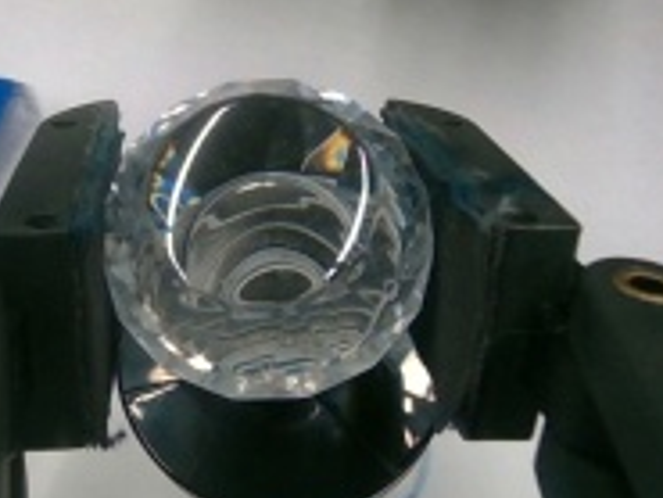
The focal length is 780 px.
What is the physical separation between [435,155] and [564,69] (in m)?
0.16

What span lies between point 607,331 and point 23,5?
0.755ft

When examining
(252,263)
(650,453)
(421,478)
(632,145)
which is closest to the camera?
(650,453)

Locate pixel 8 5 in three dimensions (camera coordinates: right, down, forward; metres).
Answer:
(-0.108, -0.082, 0.245)

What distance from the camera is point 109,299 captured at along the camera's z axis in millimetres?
87

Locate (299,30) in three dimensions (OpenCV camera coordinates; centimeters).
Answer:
(-1.1, -6.9, 24.3)

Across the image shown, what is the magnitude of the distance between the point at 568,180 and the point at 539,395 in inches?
5.50

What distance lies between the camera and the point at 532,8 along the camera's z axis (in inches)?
9.89

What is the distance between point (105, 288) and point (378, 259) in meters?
0.03

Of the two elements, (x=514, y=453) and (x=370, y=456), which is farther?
(x=514, y=453)

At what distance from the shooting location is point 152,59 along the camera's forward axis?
0.23 m

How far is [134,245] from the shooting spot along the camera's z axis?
86mm

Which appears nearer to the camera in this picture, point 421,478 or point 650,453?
point 650,453

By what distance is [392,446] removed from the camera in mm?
102

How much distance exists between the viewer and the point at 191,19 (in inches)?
9.61

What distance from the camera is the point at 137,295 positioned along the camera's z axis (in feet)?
0.28

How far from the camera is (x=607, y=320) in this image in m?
0.08

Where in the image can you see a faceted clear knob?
(266, 249)
